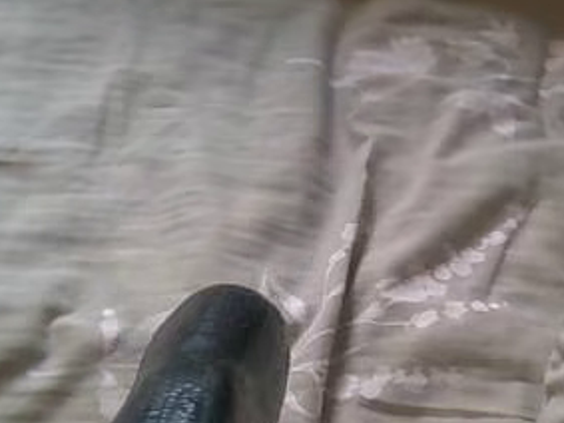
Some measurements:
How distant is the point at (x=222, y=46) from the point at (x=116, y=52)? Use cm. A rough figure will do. 6 cm
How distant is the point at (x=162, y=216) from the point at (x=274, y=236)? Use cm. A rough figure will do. 6 cm
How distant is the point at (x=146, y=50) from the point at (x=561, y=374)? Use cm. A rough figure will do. 31 cm
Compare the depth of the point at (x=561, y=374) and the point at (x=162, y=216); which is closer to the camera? The point at (x=561, y=374)
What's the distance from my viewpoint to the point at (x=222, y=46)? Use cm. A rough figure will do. 51 cm
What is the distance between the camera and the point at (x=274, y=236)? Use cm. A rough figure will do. 42 cm
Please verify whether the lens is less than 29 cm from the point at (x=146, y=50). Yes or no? No
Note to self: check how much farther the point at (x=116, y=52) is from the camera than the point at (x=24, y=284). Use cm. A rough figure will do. 10 cm
